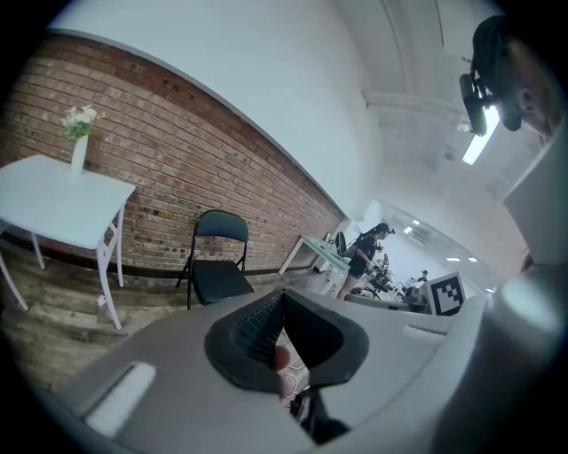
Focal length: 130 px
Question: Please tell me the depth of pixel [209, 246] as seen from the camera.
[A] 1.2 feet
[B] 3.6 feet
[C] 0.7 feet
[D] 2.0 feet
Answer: B

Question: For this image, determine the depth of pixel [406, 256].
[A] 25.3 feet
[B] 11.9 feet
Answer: B

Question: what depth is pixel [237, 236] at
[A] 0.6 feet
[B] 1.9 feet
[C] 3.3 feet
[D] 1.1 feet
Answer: C

